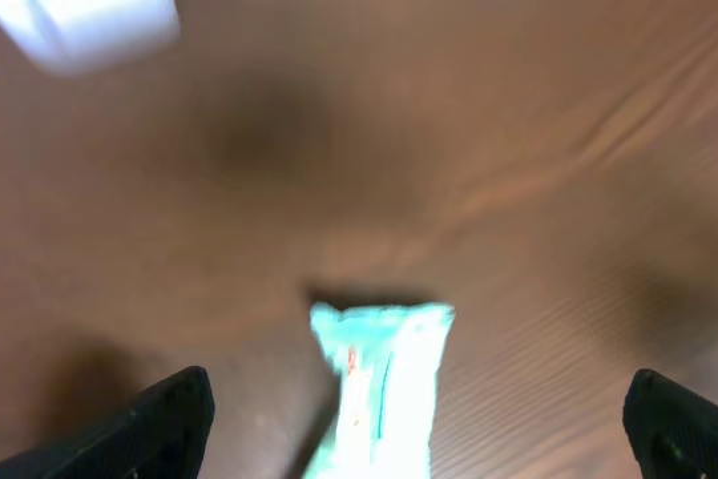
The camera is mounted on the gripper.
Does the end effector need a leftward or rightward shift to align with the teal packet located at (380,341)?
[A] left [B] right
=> A
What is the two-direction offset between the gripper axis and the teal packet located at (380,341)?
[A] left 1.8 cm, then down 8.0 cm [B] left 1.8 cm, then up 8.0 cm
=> A
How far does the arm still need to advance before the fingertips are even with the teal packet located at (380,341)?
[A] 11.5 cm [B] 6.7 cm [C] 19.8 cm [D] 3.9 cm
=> A
